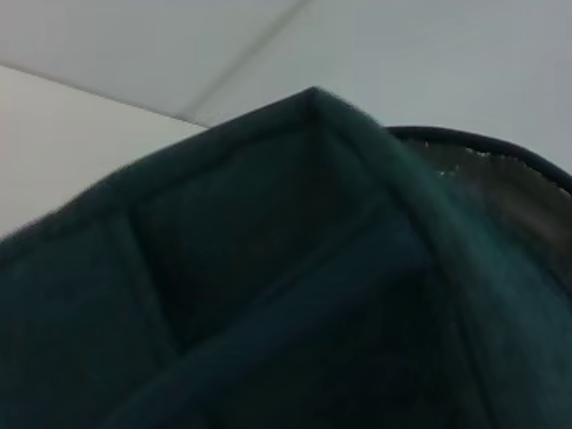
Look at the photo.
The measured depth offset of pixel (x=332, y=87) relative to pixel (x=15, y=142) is 12.2 cm.
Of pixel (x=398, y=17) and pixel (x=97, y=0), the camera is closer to pixel (x=97, y=0).
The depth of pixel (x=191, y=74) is 51.9 cm.
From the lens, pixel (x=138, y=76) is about 50.7 cm away.
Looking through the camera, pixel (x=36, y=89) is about 48.3 cm away.
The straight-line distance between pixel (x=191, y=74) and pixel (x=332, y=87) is 9.4 cm.
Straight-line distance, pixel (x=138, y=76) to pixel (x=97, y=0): 6.2 cm.
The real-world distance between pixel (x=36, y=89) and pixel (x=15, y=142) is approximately 4.1 cm.
